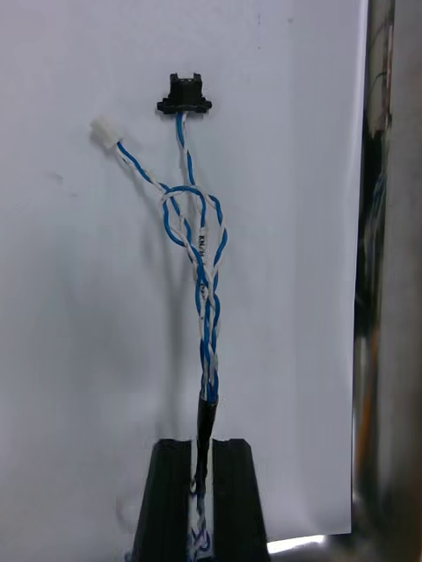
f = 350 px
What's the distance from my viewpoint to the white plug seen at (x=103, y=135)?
Roughly 10.0 cm.
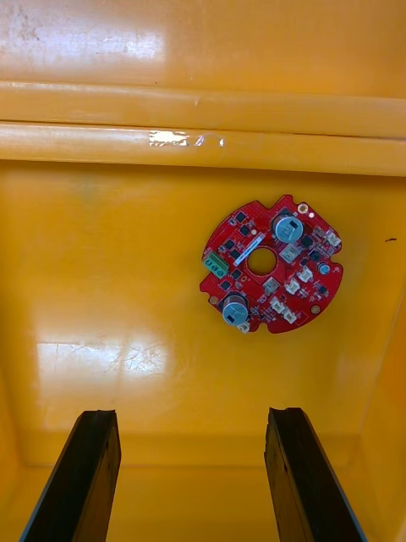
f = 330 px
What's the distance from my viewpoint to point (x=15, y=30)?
Roughly 17.6 cm.
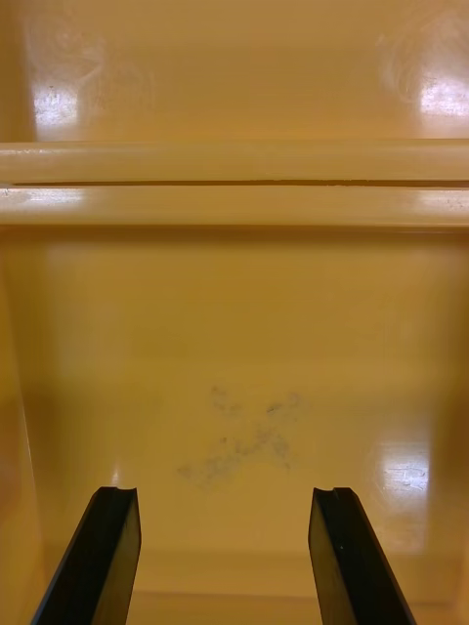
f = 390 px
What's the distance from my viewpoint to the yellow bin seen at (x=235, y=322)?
Roughly 23.0 cm.
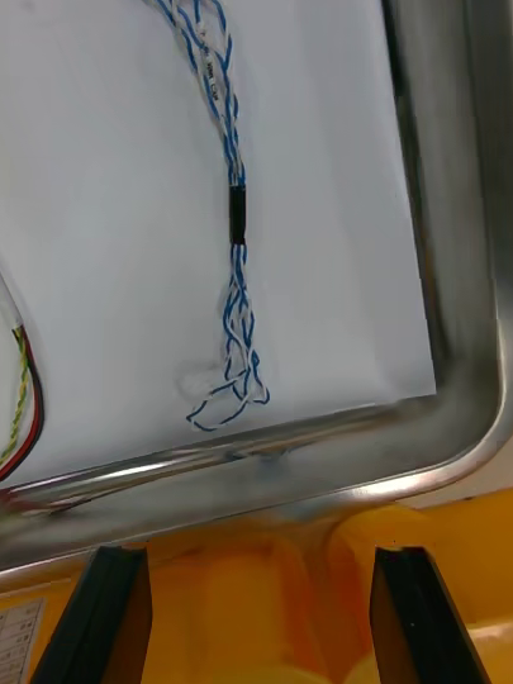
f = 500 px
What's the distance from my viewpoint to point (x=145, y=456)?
Roughly 20.6 cm.
